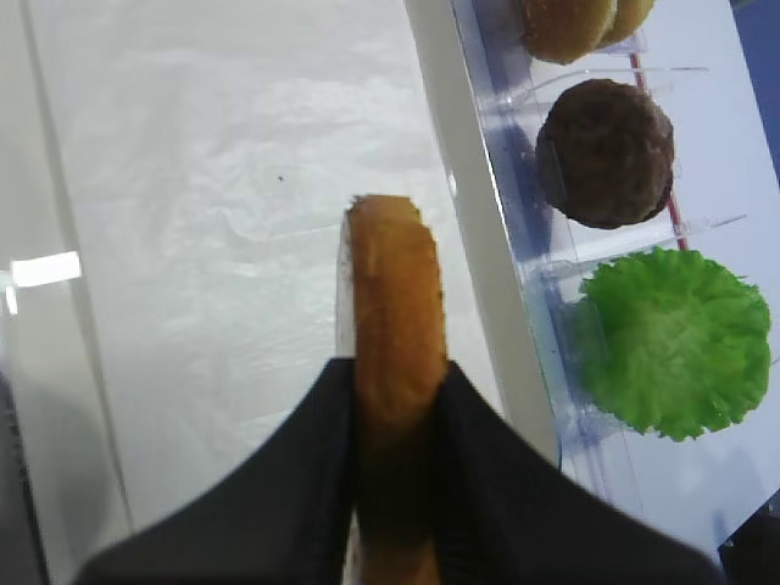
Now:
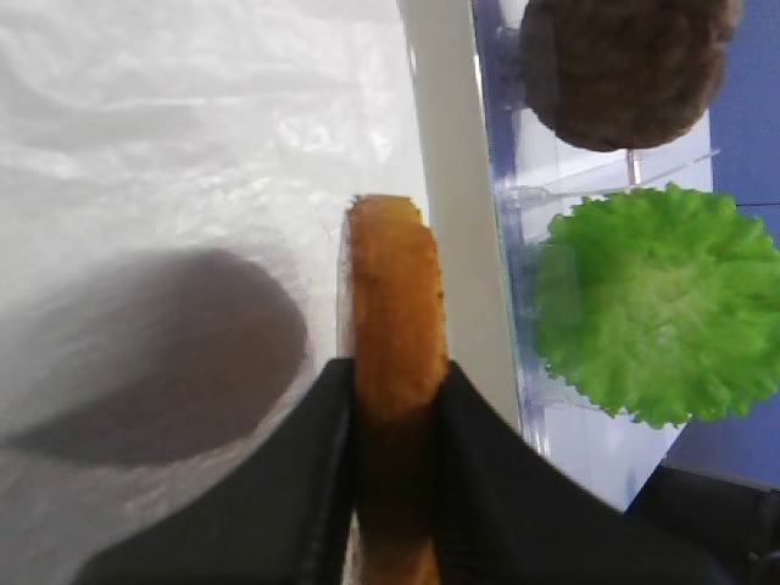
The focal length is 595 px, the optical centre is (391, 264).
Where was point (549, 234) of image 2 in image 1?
[582, 294]
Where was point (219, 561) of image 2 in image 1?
on the gripper
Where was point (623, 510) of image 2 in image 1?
[712, 550]
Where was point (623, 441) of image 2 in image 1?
[703, 483]
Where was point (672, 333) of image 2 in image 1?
[680, 362]
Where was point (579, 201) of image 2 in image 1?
[596, 267]
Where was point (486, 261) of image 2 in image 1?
[516, 311]
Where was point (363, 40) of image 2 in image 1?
[417, 177]
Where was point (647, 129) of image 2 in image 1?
[623, 209]
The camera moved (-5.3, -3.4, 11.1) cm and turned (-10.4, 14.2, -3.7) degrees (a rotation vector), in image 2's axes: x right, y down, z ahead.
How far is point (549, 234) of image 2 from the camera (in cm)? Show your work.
Same point in image 1: (582, 294)
Lens distortion: small
With the camera's turn undone = (582, 294) rotated by (10.4, -14.2, 3.7) degrees = (430, 193)
Parallax in x = 430 - 549 = -119 px
Pixels from centre = 430 - 391 = 39 px
Depth = (focal length * move right - pixels from centre * move ahead) / parallax = (595 * (-5.3) - 39 * 11.1) / (-119) = (-3153.5 - 432.9) / (-119) = -3586.4 / (-119) = 30.1 cm
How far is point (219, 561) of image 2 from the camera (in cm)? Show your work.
Same point in image 1: it moves with the camera, so can't triangulate
Depth ≈ 5.5 cm
